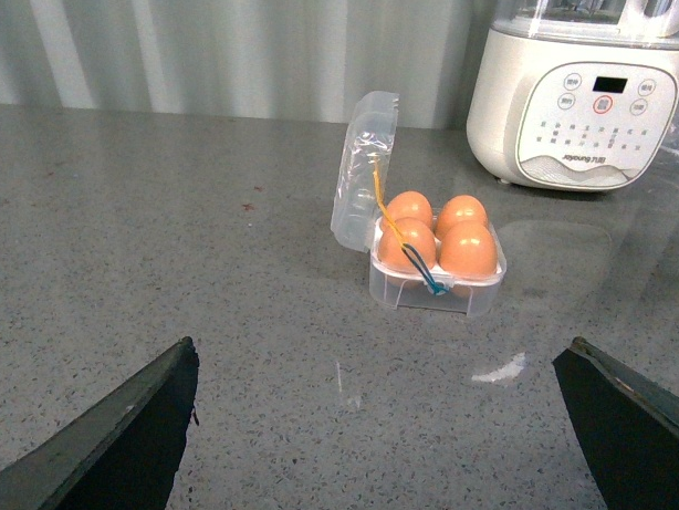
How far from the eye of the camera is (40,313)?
30.5 centimetres

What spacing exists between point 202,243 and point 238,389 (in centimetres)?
17.4

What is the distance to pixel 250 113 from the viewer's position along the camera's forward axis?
2.463 ft

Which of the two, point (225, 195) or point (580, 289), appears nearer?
point (580, 289)

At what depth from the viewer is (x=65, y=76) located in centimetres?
72.7

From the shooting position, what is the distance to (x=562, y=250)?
1.379 feet

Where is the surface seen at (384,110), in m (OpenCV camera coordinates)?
(0.029, -0.093, 0.285)

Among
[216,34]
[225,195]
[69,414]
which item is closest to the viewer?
[69,414]

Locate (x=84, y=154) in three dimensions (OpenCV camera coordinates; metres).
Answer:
(-0.331, -0.131, 0.568)

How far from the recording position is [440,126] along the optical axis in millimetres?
750

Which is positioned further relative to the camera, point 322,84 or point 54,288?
point 322,84

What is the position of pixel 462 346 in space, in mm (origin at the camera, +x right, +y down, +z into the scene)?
(84, 62, 300)

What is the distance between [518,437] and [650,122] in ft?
1.29

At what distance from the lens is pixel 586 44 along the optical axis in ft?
1.42

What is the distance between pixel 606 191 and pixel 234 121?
55.7 centimetres

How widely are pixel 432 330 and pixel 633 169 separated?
13.51 inches

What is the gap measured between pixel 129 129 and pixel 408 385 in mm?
598

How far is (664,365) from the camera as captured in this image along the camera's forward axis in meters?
0.29

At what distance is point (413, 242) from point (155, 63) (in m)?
0.61

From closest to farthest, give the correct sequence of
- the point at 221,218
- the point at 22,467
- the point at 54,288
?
the point at 22,467 → the point at 54,288 → the point at 221,218

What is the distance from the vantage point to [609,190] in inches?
19.96

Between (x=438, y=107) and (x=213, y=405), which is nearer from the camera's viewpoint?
(x=213, y=405)

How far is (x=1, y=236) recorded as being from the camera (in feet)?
1.28
